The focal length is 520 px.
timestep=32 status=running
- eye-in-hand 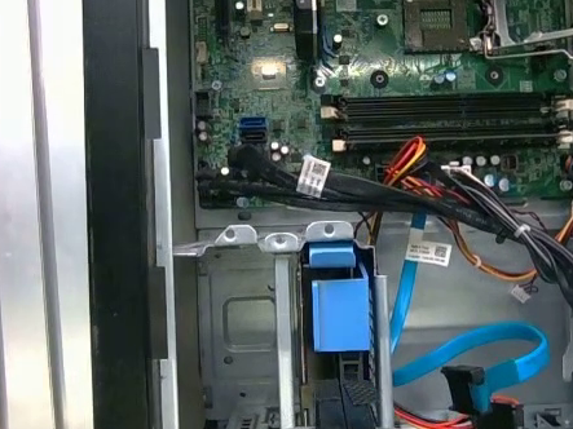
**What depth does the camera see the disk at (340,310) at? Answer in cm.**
18.9

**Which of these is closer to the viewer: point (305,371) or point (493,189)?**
point (305,371)

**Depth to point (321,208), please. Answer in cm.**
26.8

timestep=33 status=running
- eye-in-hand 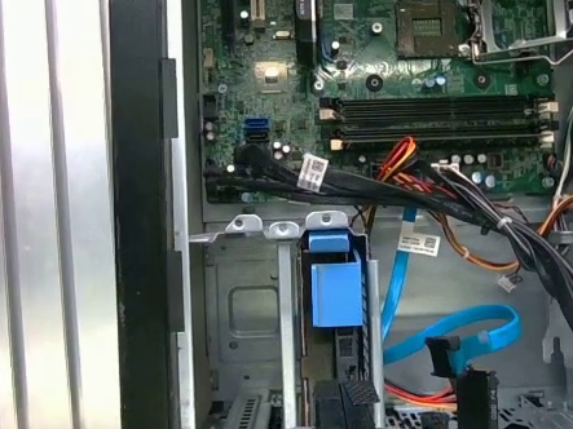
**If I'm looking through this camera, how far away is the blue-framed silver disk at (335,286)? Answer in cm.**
21.3

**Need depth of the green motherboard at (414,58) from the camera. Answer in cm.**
35.3

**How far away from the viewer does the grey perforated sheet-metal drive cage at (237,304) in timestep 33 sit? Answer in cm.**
36.9

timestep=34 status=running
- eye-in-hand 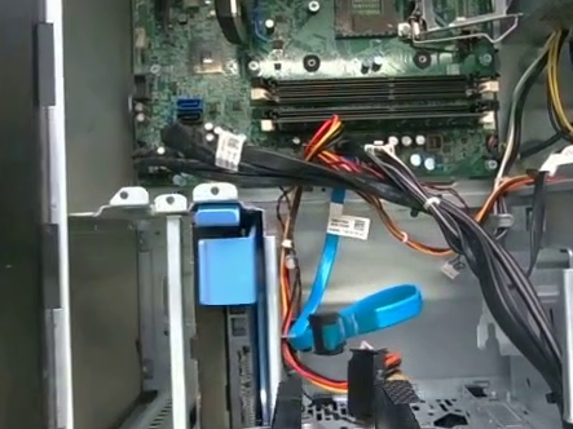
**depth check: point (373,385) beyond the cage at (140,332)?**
no

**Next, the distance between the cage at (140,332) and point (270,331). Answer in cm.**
17.3

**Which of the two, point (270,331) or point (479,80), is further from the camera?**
point (479,80)

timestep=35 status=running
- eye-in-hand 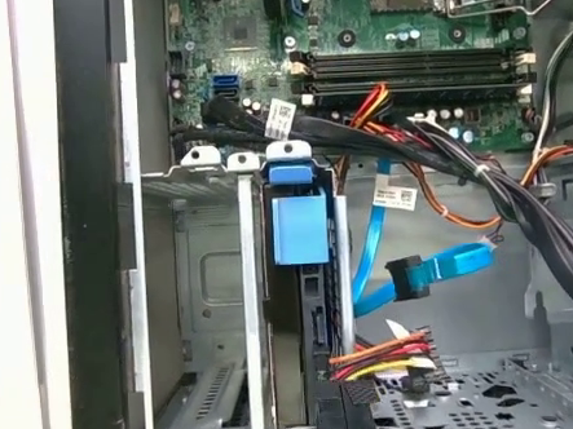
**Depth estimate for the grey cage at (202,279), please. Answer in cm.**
35.5

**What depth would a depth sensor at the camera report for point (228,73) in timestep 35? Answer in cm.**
34.3

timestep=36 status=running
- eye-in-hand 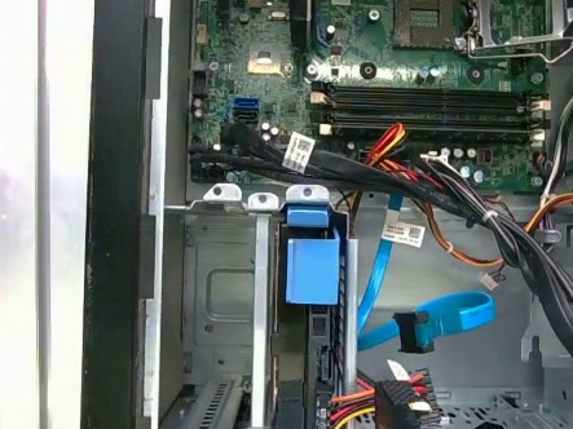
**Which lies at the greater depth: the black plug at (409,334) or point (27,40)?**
point (27,40)

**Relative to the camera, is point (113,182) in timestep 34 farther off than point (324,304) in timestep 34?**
no

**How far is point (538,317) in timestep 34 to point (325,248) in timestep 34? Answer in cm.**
12.1

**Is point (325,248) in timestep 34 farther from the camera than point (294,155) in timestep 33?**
no

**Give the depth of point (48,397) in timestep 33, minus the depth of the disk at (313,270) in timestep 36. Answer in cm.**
17.1

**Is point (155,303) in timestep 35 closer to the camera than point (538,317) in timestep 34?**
no

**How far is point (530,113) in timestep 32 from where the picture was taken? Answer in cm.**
31.7

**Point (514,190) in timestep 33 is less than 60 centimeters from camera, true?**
yes

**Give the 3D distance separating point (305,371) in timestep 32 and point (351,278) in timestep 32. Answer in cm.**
3.9

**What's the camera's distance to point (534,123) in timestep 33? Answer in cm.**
33.8

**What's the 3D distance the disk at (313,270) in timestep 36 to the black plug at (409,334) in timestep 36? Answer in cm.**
4.6

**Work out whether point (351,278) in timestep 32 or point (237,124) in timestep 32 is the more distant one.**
point (237,124) in timestep 32

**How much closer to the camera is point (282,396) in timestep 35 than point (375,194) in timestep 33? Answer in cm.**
8.0

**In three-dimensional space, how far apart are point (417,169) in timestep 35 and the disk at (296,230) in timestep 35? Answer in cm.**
13.0

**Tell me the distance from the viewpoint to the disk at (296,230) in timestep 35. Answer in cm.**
20.0

